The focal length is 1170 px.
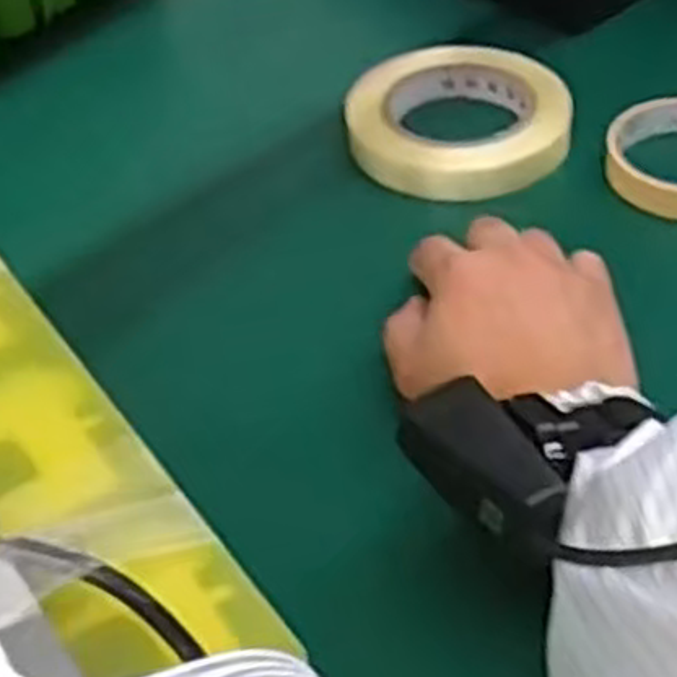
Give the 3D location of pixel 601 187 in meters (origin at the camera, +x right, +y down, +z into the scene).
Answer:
(0.140, -0.081, 0.611)

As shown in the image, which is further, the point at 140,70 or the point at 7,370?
the point at 140,70

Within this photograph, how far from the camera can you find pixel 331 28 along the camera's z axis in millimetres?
853

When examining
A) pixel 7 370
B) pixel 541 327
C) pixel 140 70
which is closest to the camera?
pixel 7 370

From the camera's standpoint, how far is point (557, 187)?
24.27 inches

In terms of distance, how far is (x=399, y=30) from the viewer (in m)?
0.853

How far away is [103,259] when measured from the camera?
0.621 meters

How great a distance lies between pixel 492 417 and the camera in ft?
1.308

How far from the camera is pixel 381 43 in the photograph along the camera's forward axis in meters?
0.854

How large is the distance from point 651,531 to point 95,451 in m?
0.163

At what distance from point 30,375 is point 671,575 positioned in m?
0.189

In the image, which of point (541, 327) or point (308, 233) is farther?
point (308, 233)

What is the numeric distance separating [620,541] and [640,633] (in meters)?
0.042

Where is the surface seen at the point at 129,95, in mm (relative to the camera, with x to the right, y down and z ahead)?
(-143, -169, 821)

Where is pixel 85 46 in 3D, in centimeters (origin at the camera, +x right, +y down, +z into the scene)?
(-17.0, -19.9, 80.9)

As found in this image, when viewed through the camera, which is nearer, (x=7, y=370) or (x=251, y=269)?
(x=7, y=370)

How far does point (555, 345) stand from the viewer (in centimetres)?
46.3

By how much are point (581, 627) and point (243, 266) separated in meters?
0.329

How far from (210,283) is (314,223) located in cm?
6.4

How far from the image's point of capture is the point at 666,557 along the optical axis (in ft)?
1.109

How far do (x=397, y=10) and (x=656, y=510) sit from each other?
58.7 cm

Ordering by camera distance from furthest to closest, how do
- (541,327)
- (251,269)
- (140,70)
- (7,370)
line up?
(140,70) → (251,269) → (541,327) → (7,370)

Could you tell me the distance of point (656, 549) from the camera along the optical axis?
0.343 metres
